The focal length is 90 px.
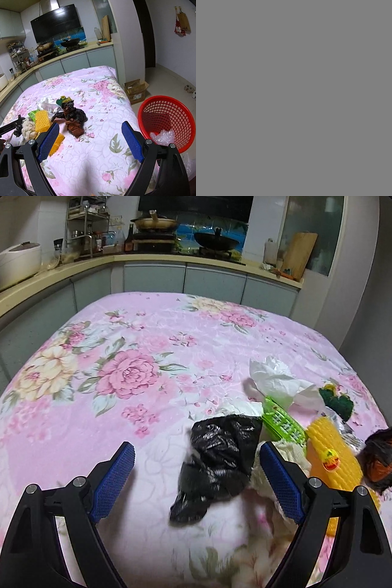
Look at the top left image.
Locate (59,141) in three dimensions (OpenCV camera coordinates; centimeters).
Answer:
(-9.2, 10.5, 19.3)

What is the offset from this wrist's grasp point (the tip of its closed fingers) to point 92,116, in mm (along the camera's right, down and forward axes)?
(-7, 13, 121)

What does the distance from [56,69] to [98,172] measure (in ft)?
4.229

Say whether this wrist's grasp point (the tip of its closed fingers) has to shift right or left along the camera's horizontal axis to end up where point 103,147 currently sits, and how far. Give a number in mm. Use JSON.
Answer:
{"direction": "right", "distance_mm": 22}

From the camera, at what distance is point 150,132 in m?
0.328

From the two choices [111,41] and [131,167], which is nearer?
[131,167]

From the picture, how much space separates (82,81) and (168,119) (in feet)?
1.378

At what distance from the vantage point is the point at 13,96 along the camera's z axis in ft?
2.016

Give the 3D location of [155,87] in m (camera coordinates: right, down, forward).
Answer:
(0.987, -0.180, 1.372)

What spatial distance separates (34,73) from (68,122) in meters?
1.312

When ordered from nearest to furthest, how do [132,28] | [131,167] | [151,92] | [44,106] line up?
[131,167] < [44,106] < [132,28] < [151,92]

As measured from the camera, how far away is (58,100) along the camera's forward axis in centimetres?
30.9

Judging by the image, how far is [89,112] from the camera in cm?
26.5

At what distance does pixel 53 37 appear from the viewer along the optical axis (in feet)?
4.227

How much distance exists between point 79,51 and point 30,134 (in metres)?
1.152

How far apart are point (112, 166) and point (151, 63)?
8.283 feet

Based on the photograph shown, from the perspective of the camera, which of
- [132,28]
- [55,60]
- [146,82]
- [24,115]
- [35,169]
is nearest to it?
[35,169]

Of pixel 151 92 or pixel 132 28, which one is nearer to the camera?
pixel 132 28

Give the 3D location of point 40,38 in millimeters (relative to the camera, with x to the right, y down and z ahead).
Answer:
(-1000, -1068, 1154)

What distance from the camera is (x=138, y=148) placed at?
6.9 centimetres

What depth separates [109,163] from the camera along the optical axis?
14.4cm

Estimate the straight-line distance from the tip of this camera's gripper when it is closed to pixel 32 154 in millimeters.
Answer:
89

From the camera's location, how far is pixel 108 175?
0.123 meters

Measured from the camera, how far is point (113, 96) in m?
0.295

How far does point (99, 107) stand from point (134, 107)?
1.008 m

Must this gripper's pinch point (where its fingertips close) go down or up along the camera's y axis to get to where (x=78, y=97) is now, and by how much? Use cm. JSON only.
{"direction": "up", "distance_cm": 3.9}

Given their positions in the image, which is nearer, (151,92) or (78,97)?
(78,97)
